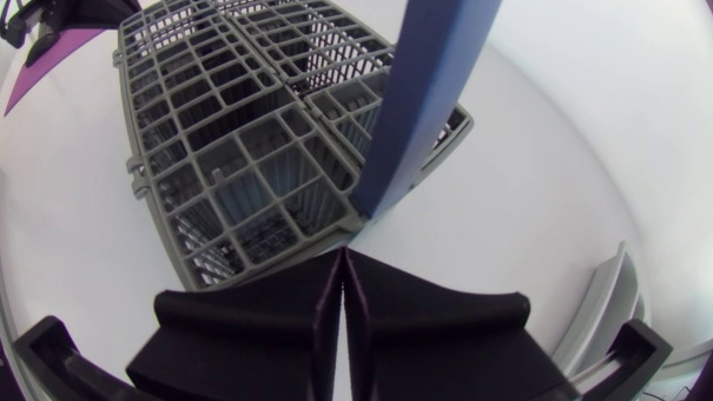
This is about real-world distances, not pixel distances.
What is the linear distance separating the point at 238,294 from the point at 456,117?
0.423 feet

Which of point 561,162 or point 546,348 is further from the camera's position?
point 561,162

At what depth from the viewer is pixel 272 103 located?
0.367ft

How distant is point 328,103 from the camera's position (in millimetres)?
111

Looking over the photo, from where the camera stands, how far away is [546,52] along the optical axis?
350mm

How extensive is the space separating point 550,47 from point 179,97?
0.556 metres

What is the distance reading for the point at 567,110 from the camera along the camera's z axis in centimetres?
38.5

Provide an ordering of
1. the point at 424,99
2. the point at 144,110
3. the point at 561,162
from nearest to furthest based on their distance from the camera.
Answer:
the point at 424,99, the point at 144,110, the point at 561,162

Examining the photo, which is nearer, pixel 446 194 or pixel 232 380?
pixel 232 380

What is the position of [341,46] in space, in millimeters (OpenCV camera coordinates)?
(-8, -84, 129)

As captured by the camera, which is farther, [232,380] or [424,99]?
[424,99]

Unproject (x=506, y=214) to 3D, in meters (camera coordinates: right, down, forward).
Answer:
(0.162, 0.017, 0.259)

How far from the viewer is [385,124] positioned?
0.224ft

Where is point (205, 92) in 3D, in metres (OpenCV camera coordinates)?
(-0.072, -0.050, 0.105)

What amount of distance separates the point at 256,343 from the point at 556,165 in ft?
1.416

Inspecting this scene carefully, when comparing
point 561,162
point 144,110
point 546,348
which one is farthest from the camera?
point 561,162

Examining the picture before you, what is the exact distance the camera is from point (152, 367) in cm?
2.7

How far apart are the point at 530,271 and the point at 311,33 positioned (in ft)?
0.976

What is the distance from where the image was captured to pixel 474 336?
0.040 metres

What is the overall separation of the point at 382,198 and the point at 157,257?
0.194m

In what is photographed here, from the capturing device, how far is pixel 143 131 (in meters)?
0.086

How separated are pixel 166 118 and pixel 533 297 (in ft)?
1.087

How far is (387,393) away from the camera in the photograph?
30 mm
